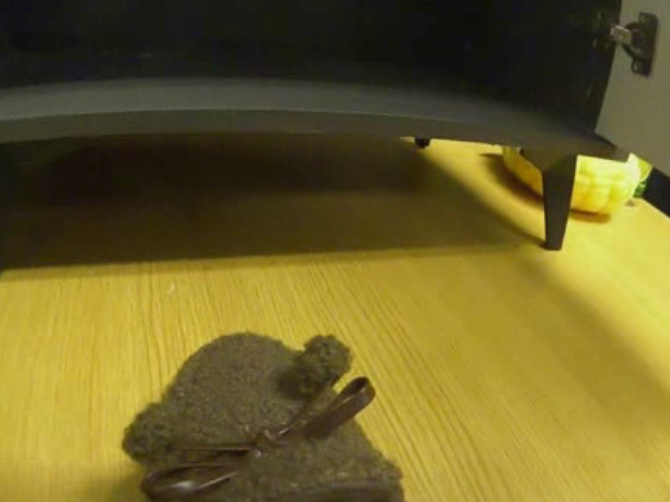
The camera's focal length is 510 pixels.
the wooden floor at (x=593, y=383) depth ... 30.2 cm
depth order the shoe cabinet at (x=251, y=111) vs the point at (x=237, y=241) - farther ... the point at (x=237, y=241)
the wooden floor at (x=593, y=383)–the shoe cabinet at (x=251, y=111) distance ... 29.5 cm
